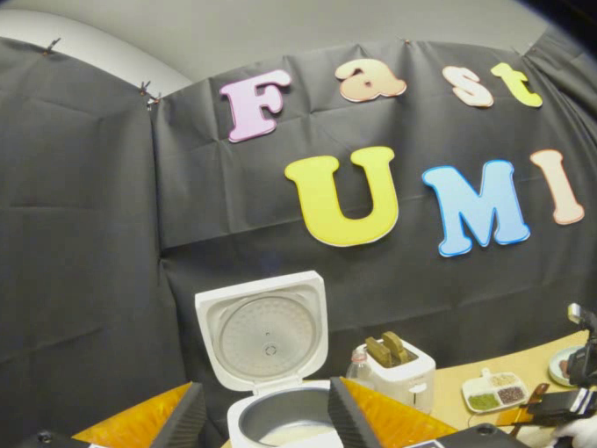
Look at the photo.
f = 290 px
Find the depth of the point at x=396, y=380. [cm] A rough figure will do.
46 cm

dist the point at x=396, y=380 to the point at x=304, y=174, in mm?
731 mm

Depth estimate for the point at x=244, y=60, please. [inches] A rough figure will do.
99 in

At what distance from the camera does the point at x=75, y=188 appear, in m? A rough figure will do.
0.70 m

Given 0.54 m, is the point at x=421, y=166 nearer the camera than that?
no

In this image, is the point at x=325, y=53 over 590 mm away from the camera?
yes

